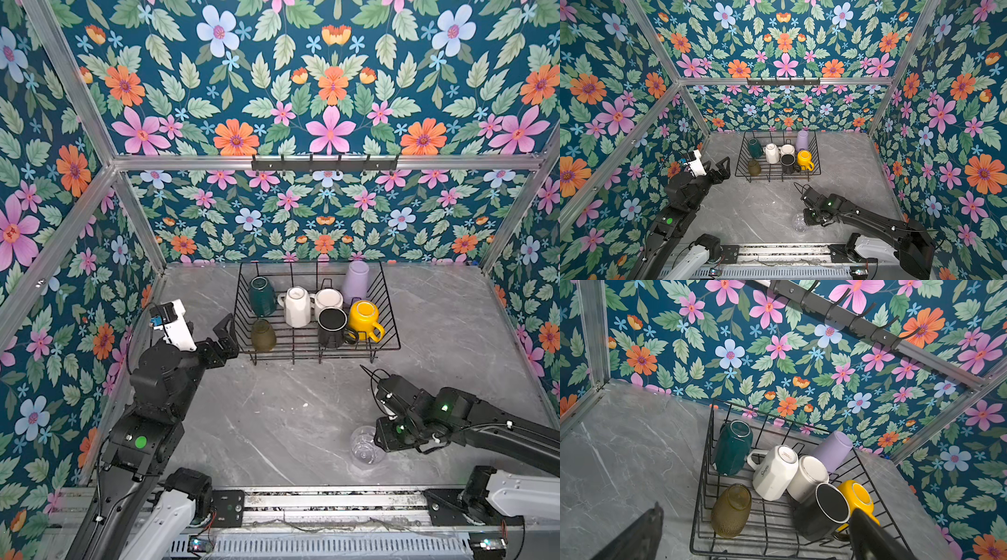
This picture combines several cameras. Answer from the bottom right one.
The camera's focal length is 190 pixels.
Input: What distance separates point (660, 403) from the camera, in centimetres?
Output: That's 52.8 centimetres.
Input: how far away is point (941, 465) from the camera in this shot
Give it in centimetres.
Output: Estimated at 84.2 centimetres.
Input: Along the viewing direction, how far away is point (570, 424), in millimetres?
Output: About 376 millimetres.
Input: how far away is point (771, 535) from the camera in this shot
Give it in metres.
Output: Maybe 0.438 metres.
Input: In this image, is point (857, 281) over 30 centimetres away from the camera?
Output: Yes
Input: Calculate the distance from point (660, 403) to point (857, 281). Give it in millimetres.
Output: About 622 millimetres.
